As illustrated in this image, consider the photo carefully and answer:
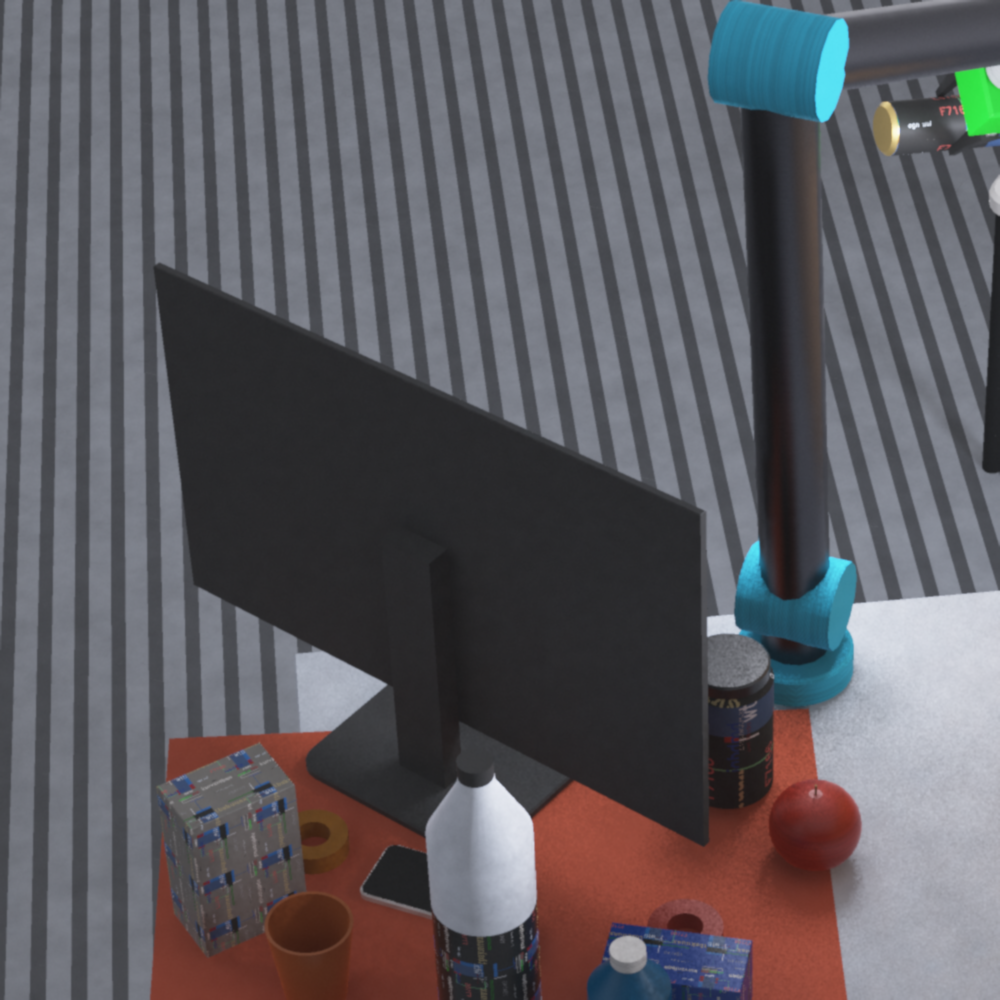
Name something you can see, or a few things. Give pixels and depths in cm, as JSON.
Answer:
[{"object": "monitor", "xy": [442, 571], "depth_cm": 313.4}, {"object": "box", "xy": [695, 961], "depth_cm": 301.7}]

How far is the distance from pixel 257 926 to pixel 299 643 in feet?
5.372

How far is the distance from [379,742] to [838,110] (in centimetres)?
263.0

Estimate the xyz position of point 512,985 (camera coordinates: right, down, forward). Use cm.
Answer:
(1.0, 40.5, 297.7)

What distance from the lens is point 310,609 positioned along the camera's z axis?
331.7 centimetres

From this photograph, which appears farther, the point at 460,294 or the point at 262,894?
the point at 460,294

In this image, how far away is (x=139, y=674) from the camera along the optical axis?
186.77 inches

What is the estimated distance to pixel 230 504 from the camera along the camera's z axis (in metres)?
3.311

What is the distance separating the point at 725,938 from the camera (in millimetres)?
3036

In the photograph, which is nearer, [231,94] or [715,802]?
[715,802]

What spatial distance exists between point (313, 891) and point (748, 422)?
84.47 inches

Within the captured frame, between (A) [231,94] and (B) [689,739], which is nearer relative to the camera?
(B) [689,739]

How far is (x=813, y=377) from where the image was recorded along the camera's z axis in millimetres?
3121

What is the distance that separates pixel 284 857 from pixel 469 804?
30.5 cm

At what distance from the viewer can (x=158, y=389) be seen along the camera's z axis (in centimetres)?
523.2

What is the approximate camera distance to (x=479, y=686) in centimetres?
320.8

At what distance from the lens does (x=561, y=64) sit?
5878mm

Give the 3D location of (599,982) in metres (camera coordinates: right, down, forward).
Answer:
(0.082, 0.398, 2.944)
